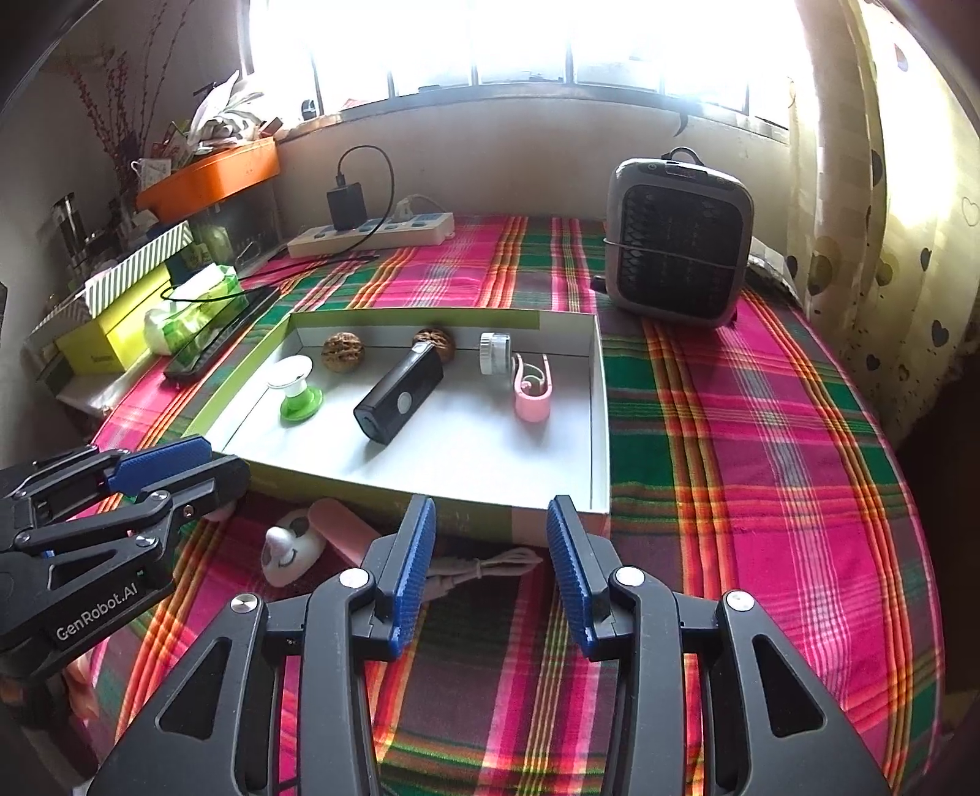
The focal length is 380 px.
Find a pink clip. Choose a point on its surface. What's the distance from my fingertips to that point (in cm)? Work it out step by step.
Where the fingertips would meet: at (490, 514), depth ≈ 12.9 cm
Pink clip: at (532, 382), depth ≈ 22.3 cm
Forward = object depth − fingertip depth = 22.3 − 12.9 = 9.4 cm
Right of the fingertips ≈ 2.6 cm
Down from the fingertips ≈ -5.3 cm
Straight-line distance = √(forward² + right² + down²) = √(9.4² + 2.6² + (-5.3)²) = 11.1 cm
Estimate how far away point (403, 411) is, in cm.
21.4
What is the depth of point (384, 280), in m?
0.382
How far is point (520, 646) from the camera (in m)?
0.131
